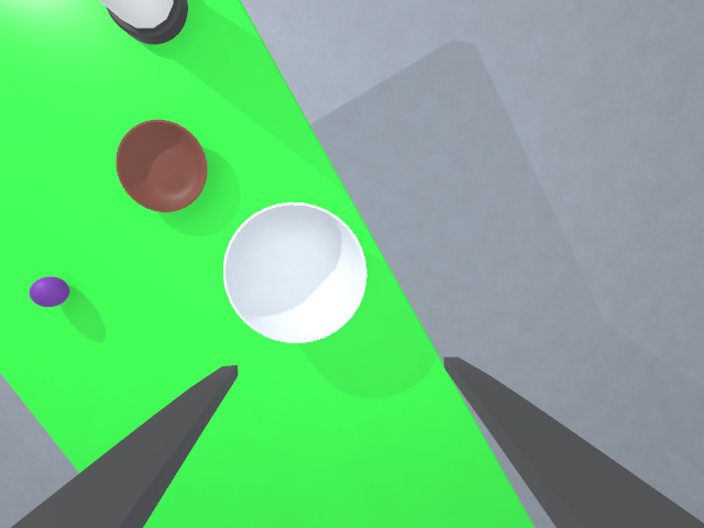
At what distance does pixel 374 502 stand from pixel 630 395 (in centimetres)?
112.8

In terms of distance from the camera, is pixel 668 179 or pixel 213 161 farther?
pixel 668 179

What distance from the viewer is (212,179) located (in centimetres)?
45.3

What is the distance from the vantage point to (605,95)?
1032 mm

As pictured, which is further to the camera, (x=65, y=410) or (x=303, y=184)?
(x=65, y=410)

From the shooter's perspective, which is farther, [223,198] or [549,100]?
[549,100]

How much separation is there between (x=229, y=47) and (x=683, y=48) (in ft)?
4.34

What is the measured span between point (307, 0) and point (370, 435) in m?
1.10

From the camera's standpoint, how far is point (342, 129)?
40.35 inches

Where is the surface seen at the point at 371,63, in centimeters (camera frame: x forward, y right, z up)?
(100.0, 5.6, 58.0)

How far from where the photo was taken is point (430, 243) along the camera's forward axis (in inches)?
42.66

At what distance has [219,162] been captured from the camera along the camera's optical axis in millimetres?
450

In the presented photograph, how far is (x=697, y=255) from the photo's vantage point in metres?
1.11

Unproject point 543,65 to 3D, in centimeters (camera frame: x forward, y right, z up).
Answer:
(101.4, 56.3, 58.2)

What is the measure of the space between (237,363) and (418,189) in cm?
76.8

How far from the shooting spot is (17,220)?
17.88 inches

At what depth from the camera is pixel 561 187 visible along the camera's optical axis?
3.507 feet
